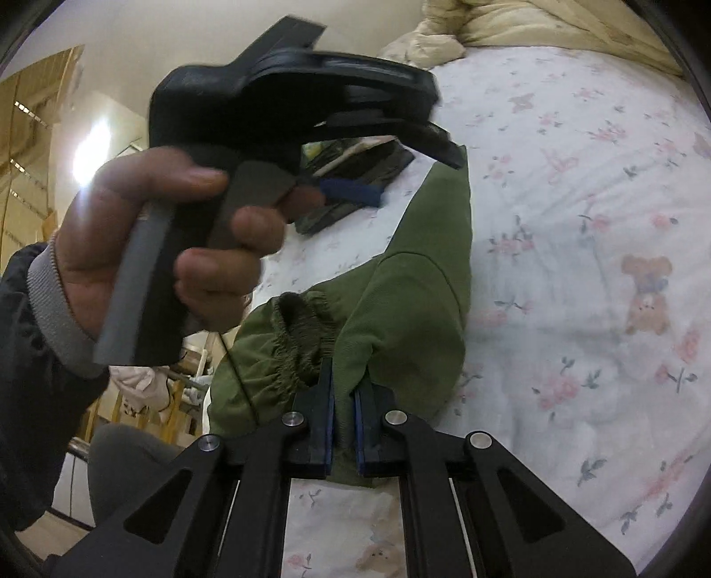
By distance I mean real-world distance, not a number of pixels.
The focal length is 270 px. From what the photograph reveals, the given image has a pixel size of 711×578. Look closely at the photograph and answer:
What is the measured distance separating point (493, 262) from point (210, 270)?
9.47 inches

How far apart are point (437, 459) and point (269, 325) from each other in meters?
0.353

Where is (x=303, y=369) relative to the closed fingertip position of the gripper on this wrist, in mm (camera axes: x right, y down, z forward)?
(-43, 38, 138)

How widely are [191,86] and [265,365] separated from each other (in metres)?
0.302

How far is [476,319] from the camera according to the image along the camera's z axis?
220mm

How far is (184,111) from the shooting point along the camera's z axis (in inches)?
2.84

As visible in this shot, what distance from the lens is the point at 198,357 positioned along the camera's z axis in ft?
7.182

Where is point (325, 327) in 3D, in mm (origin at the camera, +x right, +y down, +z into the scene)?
(-24, 38, 320)

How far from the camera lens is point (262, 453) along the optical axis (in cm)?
6.4

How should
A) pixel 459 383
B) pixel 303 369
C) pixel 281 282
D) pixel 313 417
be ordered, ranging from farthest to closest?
1. pixel 281 282
2. pixel 303 369
3. pixel 459 383
4. pixel 313 417

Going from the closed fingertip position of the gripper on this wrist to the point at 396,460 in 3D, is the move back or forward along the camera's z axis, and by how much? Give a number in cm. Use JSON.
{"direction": "back", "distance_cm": 6.1}

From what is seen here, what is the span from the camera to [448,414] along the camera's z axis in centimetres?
19.6

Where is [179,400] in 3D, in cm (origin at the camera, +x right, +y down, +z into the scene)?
(-102.3, 65.4, 137.7)

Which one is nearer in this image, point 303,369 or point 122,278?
point 122,278

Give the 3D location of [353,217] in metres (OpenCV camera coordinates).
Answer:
(0.015, -0.143, 0.489)

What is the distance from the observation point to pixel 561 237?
18.2cm

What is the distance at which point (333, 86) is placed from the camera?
0.281 ft

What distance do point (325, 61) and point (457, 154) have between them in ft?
0.321

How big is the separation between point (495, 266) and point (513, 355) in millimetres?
92

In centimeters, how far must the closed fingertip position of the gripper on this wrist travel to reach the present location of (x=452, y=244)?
11.0

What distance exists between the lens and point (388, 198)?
1.443 feet

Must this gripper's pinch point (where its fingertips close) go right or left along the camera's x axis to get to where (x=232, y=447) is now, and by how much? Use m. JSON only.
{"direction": "left", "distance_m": 0.035}

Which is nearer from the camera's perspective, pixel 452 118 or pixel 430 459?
pixel 430 459

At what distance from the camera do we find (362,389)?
100mm

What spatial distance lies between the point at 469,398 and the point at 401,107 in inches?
7.98

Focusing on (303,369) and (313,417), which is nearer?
(313,417)

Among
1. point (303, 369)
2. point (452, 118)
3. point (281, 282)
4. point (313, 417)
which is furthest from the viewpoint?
point (281, 282)
